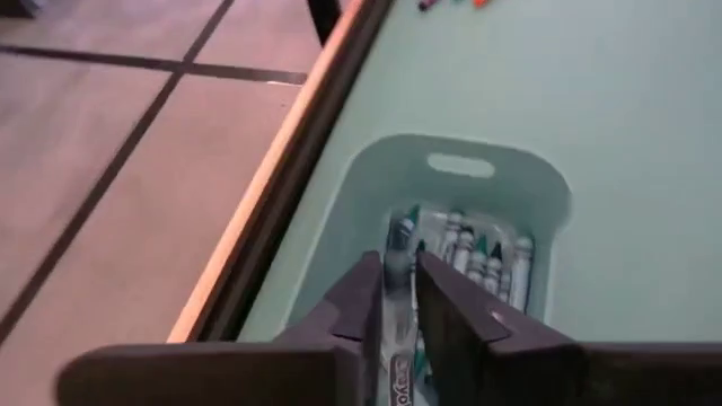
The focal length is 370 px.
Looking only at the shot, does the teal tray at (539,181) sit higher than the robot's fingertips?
Yes.
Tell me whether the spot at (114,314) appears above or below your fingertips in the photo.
Below.
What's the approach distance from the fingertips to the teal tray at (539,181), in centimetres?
6.5 centimetres.
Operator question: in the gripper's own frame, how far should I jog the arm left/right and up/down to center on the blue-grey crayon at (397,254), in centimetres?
Right by 0.8 centimetres, then down by 3.7 centimetres.
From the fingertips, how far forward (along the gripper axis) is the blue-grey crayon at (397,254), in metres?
0.082 metres.
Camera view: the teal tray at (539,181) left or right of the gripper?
Right.
